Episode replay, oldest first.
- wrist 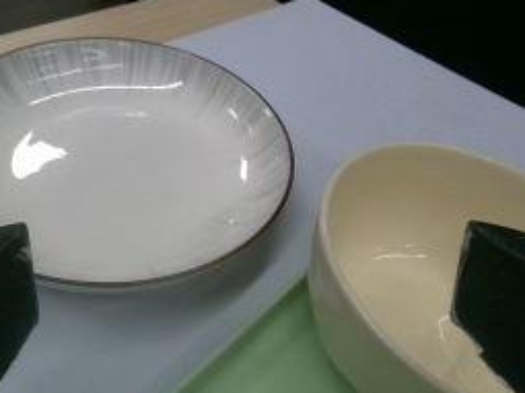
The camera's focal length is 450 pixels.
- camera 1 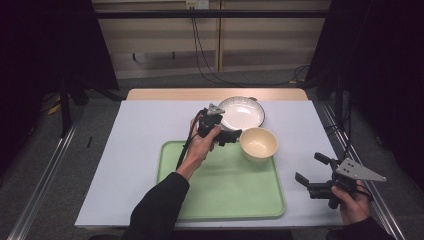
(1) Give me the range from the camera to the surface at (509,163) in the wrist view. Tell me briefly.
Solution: About 0.340 meters.
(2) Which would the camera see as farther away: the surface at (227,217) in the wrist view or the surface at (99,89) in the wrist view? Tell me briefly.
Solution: The surface at (99,89) in the wrist view is further away.
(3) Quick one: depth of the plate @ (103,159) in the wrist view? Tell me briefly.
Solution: It's 0.237 meters away.
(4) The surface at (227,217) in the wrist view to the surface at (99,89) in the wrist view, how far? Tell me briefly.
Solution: About 0.120 meters.
